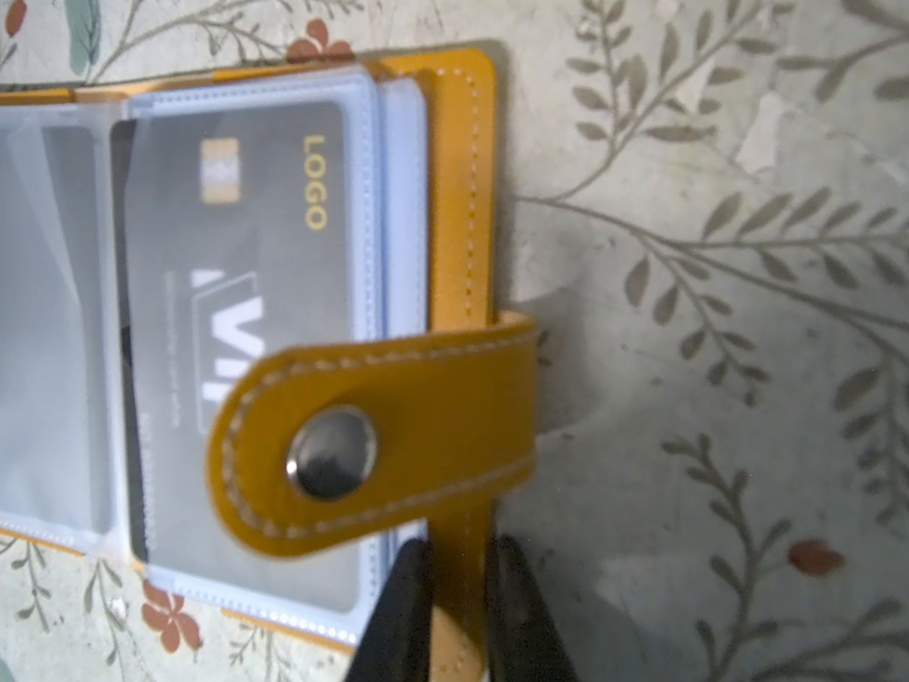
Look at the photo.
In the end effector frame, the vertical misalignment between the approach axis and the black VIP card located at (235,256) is 4.3cm up.
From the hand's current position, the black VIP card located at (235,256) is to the left.
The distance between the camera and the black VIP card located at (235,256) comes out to 10.0cm.
